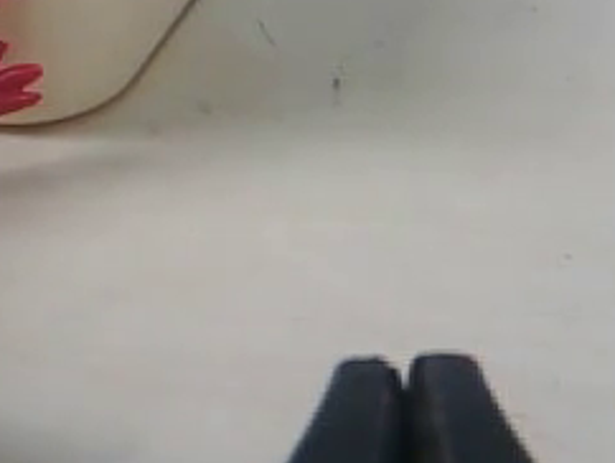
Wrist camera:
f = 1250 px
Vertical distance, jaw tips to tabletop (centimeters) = 17.7
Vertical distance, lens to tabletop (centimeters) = 26.7
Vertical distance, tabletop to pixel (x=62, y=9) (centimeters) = 5.2
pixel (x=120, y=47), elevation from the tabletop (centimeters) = 2.4
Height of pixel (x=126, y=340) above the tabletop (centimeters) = 0.0
